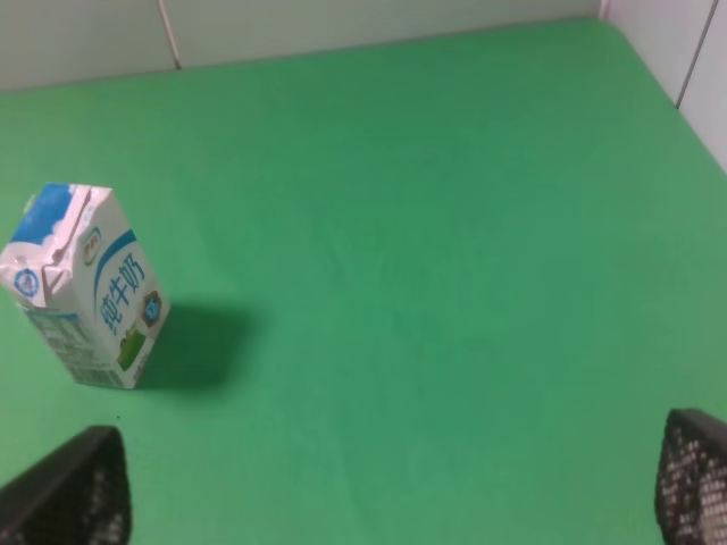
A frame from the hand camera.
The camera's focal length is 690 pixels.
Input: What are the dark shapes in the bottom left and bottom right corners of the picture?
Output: The gripper's fingertips
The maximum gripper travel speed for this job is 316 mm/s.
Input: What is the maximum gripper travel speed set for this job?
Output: 316 mm/s
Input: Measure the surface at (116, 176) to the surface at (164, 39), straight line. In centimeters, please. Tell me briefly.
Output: 14.8 cm or so.
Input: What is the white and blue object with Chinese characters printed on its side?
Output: A milk carton
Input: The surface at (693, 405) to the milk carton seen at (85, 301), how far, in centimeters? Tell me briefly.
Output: My estimate is 33.9 cm.
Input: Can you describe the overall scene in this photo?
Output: A white and blue carton with Chinese characters on it stands on a plain green surface, with pale walls or panels behind and to the right. The dark, textured tips of a gripper show at the lower left and lower right edges. The rest of the green surface is empty.
